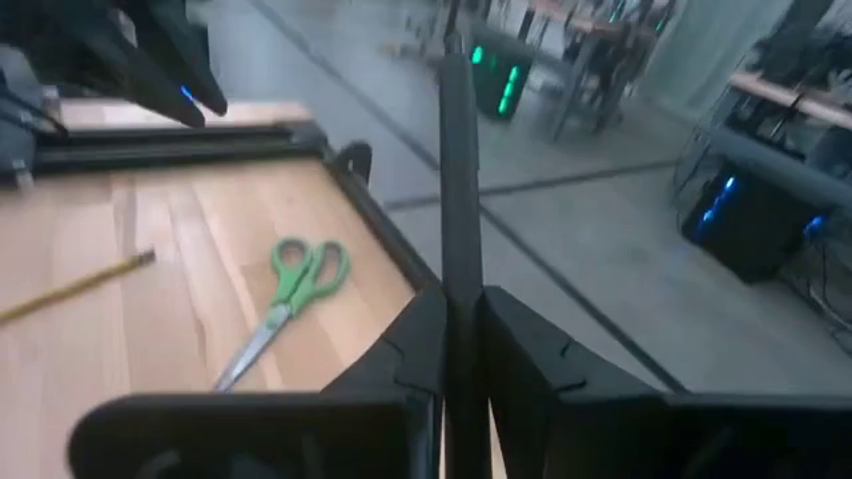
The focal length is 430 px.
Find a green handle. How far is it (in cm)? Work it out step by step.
Location: (312, 290)
Edge pixels: (306, 274), (337, 289)
Span in pixels = sqrt((337 - 306)^2 + (289 - 274)^2) = 34 px
True span ≈ 3.3 cm
Depth = focal length * true span / span in pixels = 430 * 3.3 / 34 = 41.7 cm
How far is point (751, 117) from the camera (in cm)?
247.2
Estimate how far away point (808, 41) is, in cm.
234.3
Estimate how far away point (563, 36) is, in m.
3.183
